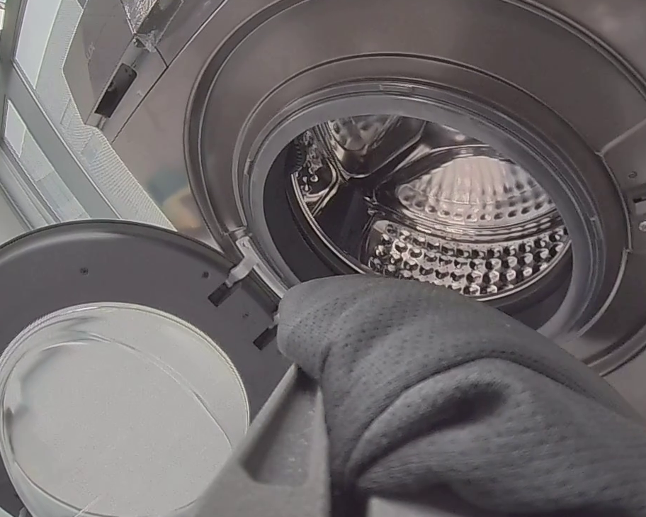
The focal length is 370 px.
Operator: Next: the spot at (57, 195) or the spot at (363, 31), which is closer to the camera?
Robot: The spot at (363, 31)
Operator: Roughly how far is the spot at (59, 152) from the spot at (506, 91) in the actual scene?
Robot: 284.3 centimetres
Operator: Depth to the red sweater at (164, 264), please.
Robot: Red sweater not found
